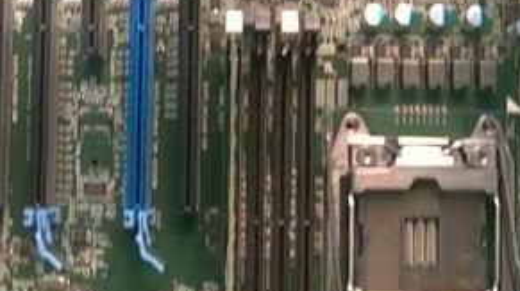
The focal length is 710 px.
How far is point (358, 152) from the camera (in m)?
0.29
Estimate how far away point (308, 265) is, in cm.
29.1
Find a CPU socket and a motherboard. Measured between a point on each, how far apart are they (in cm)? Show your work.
CPU socket: pixel (419, 222), depth ≈ 29.0 cm
Motherboard: pixel (276, 147), depth ≈ 29.4 cm
Difference in the image plane ≈ 6.6 cm
Depth difference = 29.4 − 29.0 = 0.4 cm
Total distance = √(difference in the image plane² + depth difference²) = √(6.6² + 0.4²) = 6.6 cm
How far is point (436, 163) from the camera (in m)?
0.29
